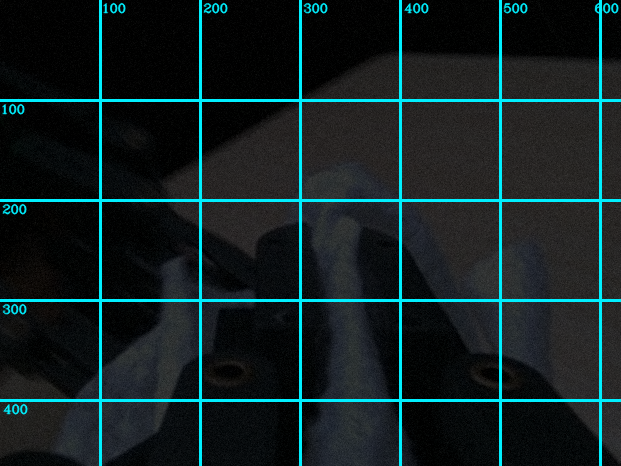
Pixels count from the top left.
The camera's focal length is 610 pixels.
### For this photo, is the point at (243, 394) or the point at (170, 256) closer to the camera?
The point at (243, 394)

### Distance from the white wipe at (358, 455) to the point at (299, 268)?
1 inch

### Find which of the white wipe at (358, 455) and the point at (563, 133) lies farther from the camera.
The point at (563, 133)

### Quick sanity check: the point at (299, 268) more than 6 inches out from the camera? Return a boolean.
False

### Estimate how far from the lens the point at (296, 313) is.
3 inches

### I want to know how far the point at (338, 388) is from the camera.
3 inches

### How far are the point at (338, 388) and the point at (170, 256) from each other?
4 inches

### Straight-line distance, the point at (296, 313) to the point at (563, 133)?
15 inches

